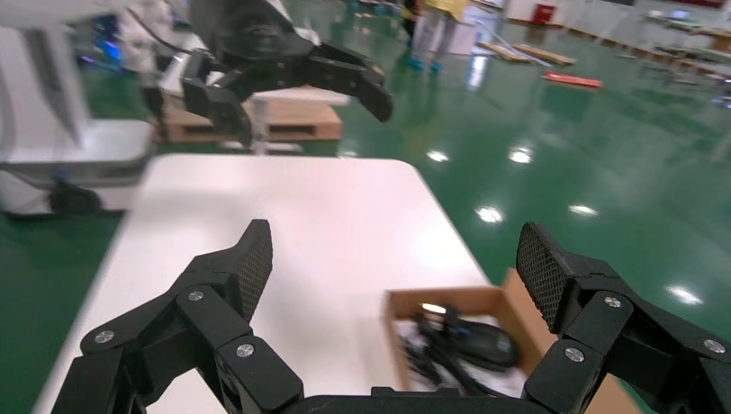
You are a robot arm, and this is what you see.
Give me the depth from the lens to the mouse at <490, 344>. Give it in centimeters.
roughly 49.7 cm
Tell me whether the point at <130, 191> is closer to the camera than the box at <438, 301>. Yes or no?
no
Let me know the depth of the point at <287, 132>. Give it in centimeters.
roughly 240.8 cm
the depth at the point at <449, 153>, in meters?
roughly 2.559 m
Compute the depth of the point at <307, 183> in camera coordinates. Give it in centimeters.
roughly 80.3 cm
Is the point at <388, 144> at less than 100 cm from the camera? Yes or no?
no
